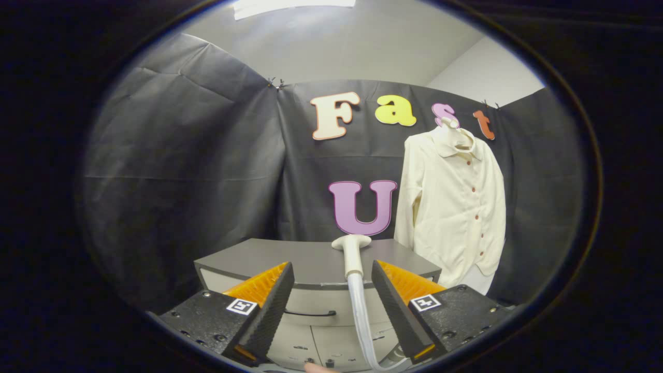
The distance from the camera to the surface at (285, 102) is 32.9 inches.
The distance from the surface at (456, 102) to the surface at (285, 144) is 48.0 inches.
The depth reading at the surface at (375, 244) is 19.2 inches.
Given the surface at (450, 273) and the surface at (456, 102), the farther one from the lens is the surface at (456, 102).
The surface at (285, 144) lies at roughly 30.7 inches from the camera.
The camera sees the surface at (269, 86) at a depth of 29.9 inches.
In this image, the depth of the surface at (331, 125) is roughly 31.6 inches.
